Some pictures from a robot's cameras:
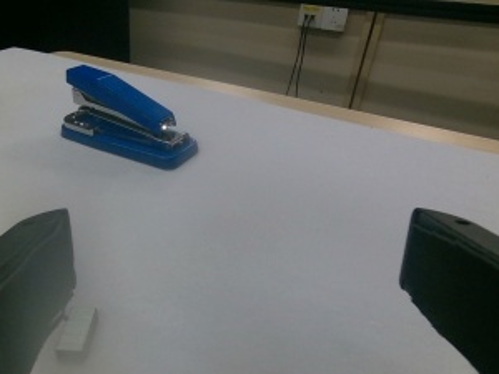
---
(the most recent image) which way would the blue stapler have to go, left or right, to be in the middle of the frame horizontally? right
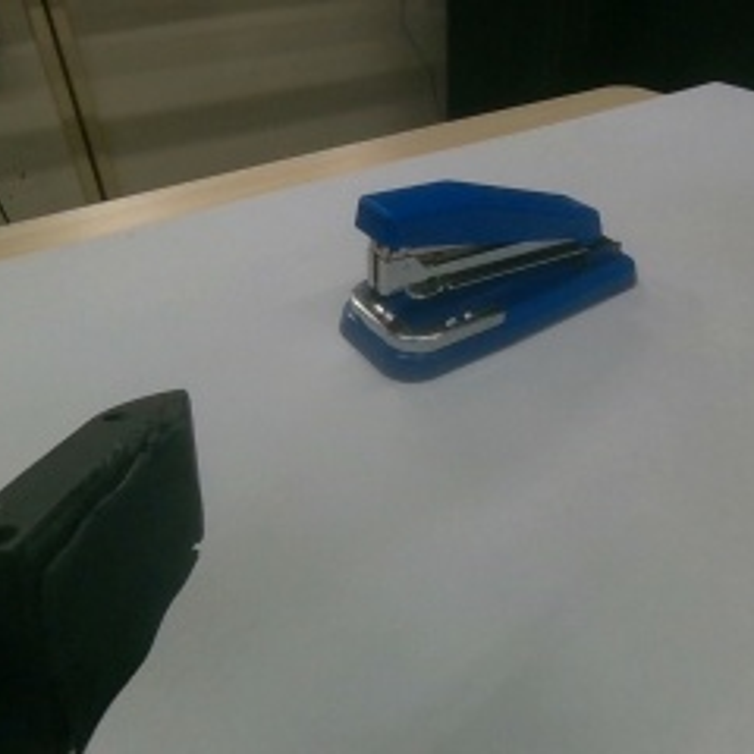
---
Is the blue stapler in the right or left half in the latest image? right
